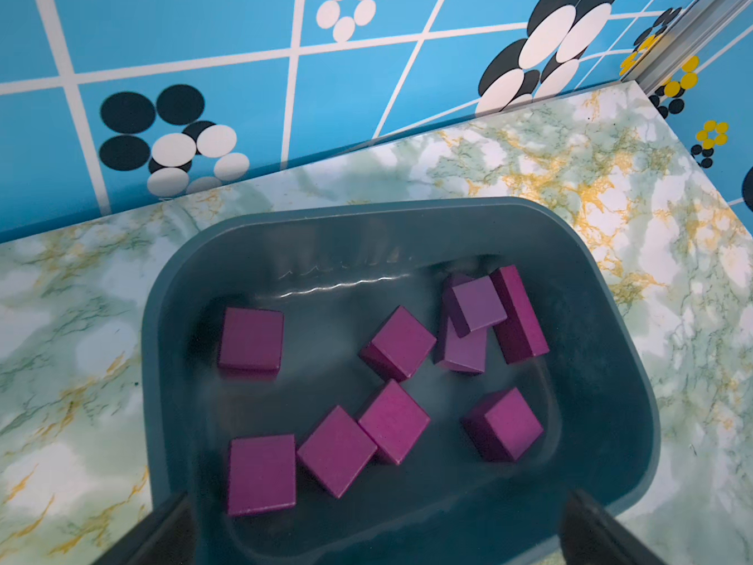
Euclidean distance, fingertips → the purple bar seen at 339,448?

3.6 inches

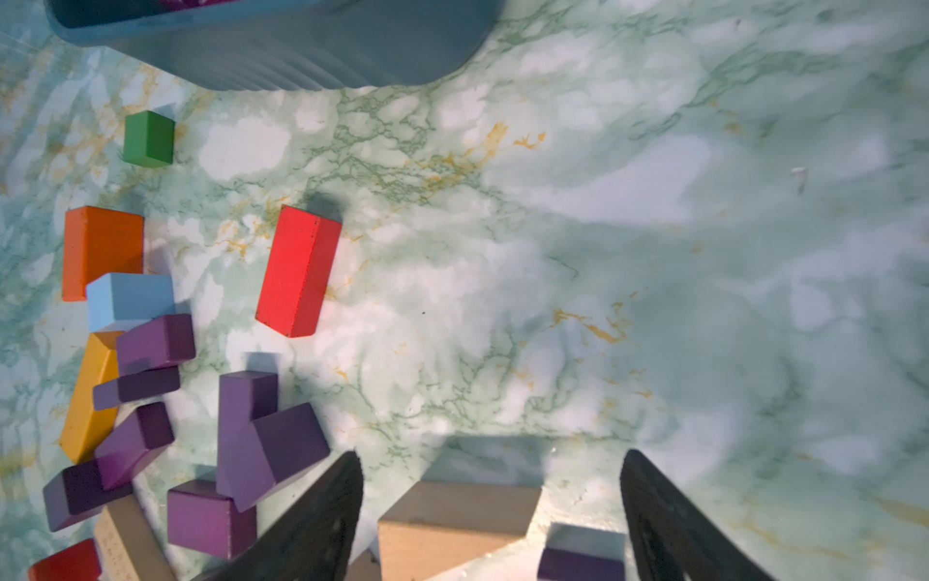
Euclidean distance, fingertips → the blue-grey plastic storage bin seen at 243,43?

7.1 inches

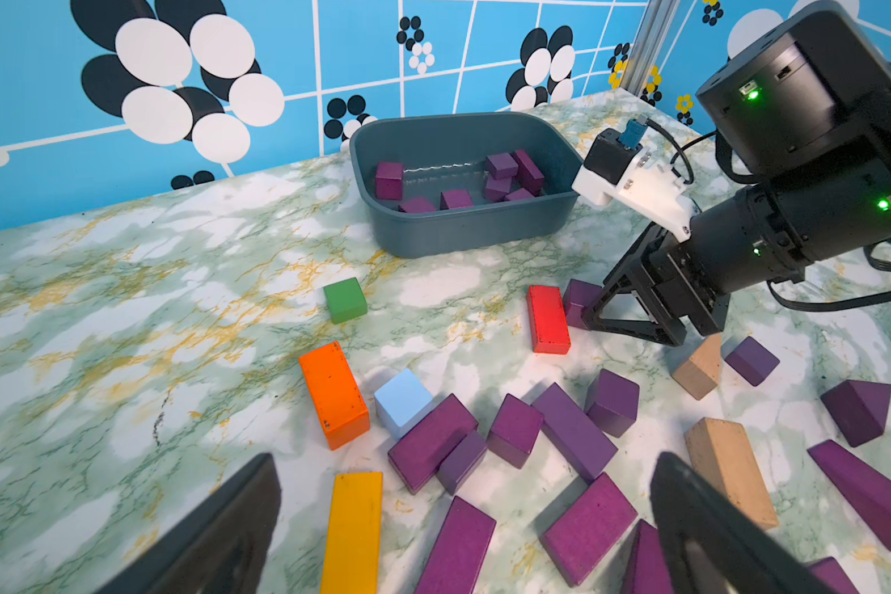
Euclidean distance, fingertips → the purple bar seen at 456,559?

6.6 inches

